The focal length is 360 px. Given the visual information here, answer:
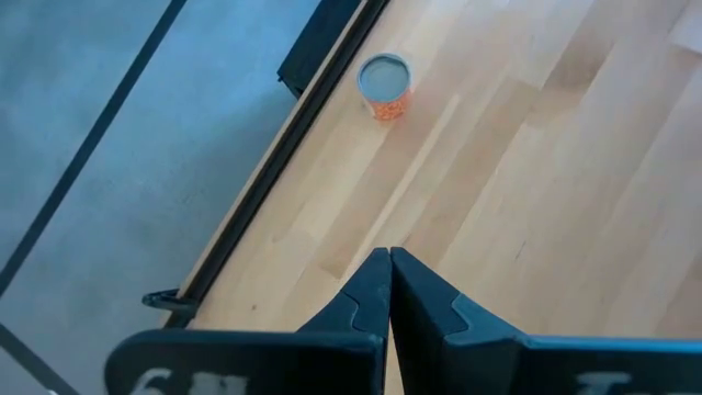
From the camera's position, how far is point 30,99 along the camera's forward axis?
5.548 ft

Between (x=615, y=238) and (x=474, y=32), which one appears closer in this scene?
(x=615, y=238)

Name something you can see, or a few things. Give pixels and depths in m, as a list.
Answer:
- orange-sided can (383, 86): 0.431 m

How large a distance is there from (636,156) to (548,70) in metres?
0.15

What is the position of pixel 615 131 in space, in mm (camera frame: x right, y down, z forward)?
(319, -85, 428)

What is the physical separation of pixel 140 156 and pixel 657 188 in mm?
1709

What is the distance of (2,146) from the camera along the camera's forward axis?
5.498 ft

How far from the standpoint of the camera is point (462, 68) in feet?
1.55

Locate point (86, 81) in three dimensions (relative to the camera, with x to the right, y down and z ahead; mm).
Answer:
(-1259, -560, 1649)

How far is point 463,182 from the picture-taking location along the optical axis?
1.478 feet

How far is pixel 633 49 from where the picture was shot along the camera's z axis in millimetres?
438

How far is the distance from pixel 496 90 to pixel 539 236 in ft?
0.64

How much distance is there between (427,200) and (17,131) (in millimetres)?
2120

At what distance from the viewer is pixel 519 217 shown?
1.419 feet

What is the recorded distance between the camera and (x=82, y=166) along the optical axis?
1.57m

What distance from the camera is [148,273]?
1.43 m

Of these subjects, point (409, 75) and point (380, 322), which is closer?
point (380, 322)

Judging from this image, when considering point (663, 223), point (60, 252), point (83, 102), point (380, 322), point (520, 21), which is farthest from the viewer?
point (83, 102)
